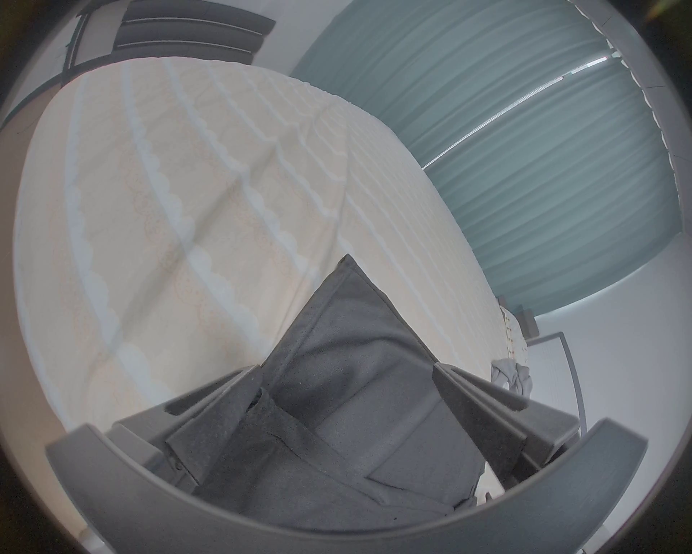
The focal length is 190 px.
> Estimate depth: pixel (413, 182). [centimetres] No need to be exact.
63 centimetres
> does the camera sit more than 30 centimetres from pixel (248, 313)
no
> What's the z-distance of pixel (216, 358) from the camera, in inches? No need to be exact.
4 inches
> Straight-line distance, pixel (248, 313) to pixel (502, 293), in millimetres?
2015 millimetres
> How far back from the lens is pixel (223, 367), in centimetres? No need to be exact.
10 centimetres
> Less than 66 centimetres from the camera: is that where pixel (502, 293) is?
no
